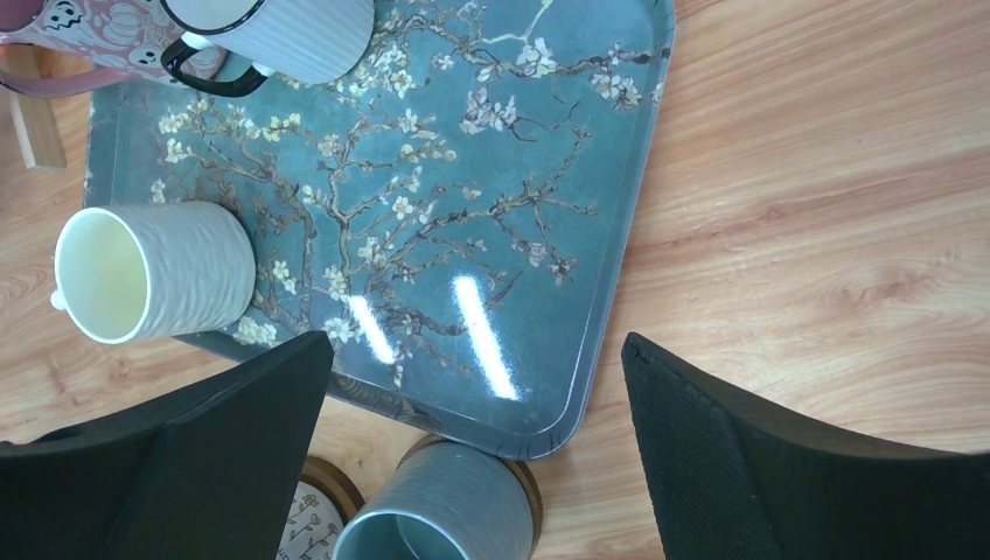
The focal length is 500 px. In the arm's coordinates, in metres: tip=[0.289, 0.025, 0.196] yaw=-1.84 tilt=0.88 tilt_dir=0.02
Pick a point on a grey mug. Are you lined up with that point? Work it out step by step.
Grey mug: at (438, 523)
Spot straight below the gripper: (572, 300)
Offset right in the image ≈ -0.053 m
Offset up in the image ≈ -0.109 m
Image right, in the arm's axes = (cos(yaw), sin(yaw)) = (cos(-1.84), sin(-1.84)) = (-0.266, -0.964)
Image up, in the arm's axes = (-sin(yaw), cos(yaw)) = (0.964, -0.266)
Move = offset right * image right + offset up * image up = -0.053 * (-0.266, -0.964) + (-0.109) * (0.964, -0.266) = (-0.091, 0.080) m
New position = tip + move = (0.289, 0.025) + (-0.091, 0.080) = (0.198, 0.105) m
Distance to move = sqrt((-0.091)^2 + 0.080^2) = 0.121 m
Lined up (within 0.02 m)? 0.121 >= 0.02, so no
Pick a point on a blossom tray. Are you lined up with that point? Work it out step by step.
Blossom tray: at (584, 233)
Spot straight below the gripper: (572, 300)
Offset right in the image ≈ 0.007 m
Offset up in the image ≈ 0.041 m
Image right, in the arm's axes = (cos(yaw), sin(yaw)) = (cos(-1.84), sin(-1.84)) = (-0.266, -0.964)
Image up, in the arm's axes = (-sin(yaw), cos(yaw)) = (0.964, -0.266)
Move = offset right * image right + offset up * image up = 0.007 * (-0.266, -0.964) + 0.041 * (0.964, -0.266) = (0.038, -0.018) m
New position = tip + move = (0.289, 0.025) + (0.038, -0.018) = (0.327, 0.007) m
Distance to move = sqrt(0.038^2 + (-0.018)^2) = 0.042 m
Lined up (within 0.02 m)? 0.042 >= 0.02, so no
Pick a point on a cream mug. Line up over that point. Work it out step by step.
Cream mug: at (152, 271)
Spot straight below the gripper: (572, 300)
Offset right in the image ≈ -0.247 m
Offset up in the image ≈ 0.018 m
Image right, in the arm's axes = (cos(yaw), sin(yaw)) = (cos(-1.84), sin(-1.84)) = (-0.266, -0.964)
Image up, in the arm's axes = (-sin(yaw), cos(yaw)) = (0.964, -0.266)
Move = offset right * image right + offset up * image up = -0.247 * (-0.266, -0.964) + 0.018 * (0.964, -0.266) = (0.083, 0.233) m
New position = tip + move = (0.289, 0.025) + (0.083, 0.233) = (0.372, 0.258) m
Distance to move = sqrt(0.083^2 + 0.233^2) = 0.247 m
Lined up before the move (within 0.02 m)? 0.247 >= 0.02, so no
